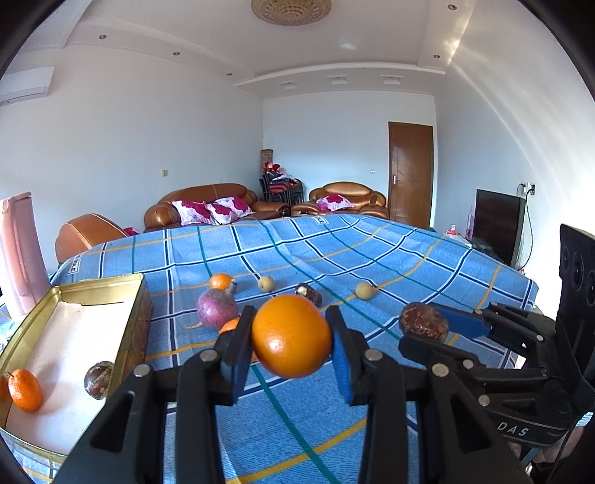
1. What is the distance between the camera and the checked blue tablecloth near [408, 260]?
42.0 cm
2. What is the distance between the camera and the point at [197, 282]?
36.7 cm
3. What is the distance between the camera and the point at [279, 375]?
8.8 cm
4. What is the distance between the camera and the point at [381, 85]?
305.6 cm
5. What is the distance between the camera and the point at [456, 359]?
9.3 cm
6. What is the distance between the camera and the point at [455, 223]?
292.9 cm
